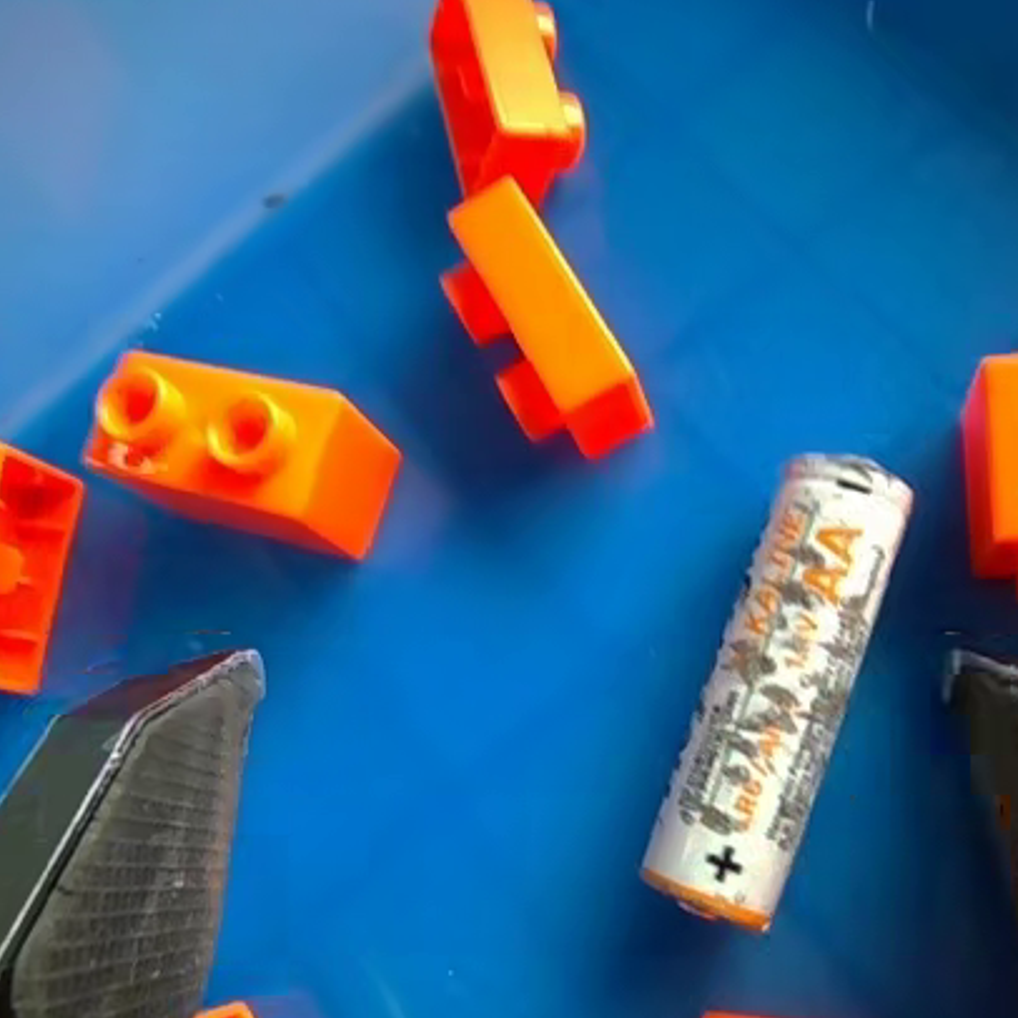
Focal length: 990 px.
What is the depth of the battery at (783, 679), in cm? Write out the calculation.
Actual size ≈ 4.8 cm
Endpoints: (699, 911), (863, 461)
Size in pixels = √((863 − 699)² + (911 − 461)²) = 479 px
Distance = focal length × actual size ÷ size in pixels = 990 × 4.8 ÷ 479 = 9.9 cm
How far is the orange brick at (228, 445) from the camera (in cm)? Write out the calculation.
Actual size ≈ 3.8 cm
Endpoints: (97, 412), (388, 486)
Size in pixels = √((388 − 97)² + (486 − 412)²) = 300 px
Distance = focal length × actual size ÷ size in pixels = 990 × 3.8 ÷ 300 = 12.5 cm
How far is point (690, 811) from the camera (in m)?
0.099
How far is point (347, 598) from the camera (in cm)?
13.5
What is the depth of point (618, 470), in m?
0.128
